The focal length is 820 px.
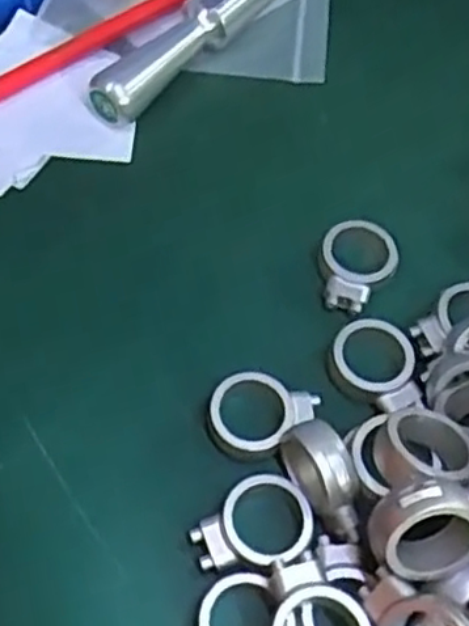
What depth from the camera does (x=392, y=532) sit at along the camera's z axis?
0.673 ft

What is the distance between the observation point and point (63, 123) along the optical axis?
0.313 metres

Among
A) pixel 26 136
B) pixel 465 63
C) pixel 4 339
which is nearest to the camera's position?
pixel 4 339

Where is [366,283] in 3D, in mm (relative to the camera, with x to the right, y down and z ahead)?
(44, -10, 277)

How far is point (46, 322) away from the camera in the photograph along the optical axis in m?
0.279

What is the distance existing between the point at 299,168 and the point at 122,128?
0.070 metres

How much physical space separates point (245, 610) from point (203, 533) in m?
0.023

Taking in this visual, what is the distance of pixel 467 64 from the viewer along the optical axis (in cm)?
34.2

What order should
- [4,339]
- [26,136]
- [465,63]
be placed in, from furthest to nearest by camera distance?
[465,63], [26,136], [4,339]

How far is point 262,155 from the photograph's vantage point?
0.312 meters

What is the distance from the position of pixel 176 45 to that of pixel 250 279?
10.6 centimetres

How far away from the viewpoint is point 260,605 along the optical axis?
0.225 metres

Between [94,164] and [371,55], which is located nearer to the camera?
[94,164]

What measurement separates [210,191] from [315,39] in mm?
93

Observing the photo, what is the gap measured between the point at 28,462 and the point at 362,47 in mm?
220

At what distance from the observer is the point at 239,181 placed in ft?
0.997

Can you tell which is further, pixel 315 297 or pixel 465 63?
pixel 465 63

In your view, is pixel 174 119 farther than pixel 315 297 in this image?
Yes

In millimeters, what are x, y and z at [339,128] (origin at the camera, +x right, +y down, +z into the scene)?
(41, -72, 319)

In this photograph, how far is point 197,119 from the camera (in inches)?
12.78

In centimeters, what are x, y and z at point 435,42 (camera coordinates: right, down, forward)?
(8.7, -11.6, 35.0)

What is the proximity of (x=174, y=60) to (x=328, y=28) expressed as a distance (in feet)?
0.246

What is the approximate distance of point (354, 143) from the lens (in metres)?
0.314
